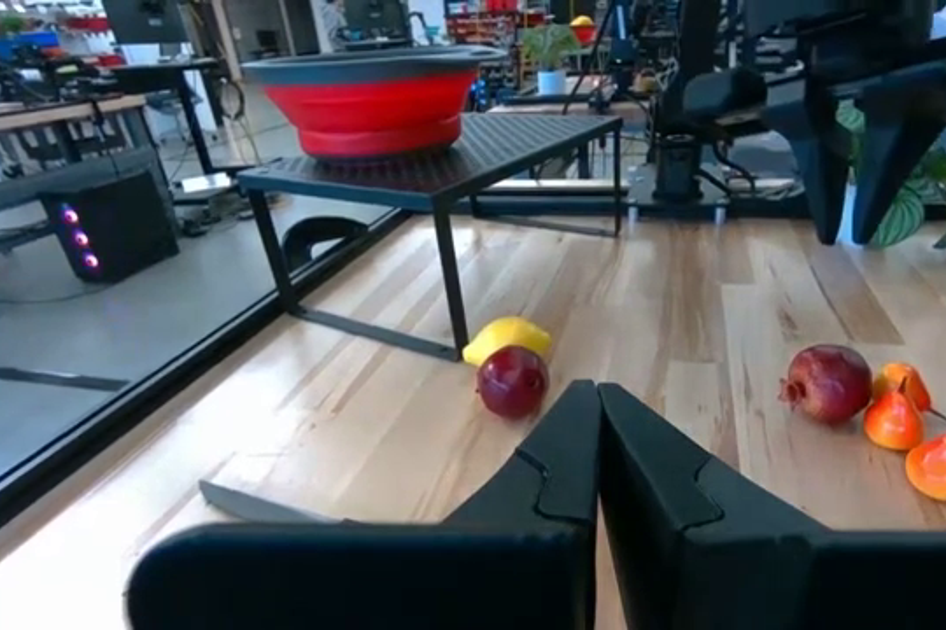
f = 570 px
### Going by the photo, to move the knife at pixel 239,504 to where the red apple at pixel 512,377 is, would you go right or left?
right

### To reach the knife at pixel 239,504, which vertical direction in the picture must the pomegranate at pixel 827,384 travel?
down

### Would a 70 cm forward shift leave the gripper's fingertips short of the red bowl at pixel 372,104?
No.

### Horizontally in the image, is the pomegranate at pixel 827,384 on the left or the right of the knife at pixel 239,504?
right

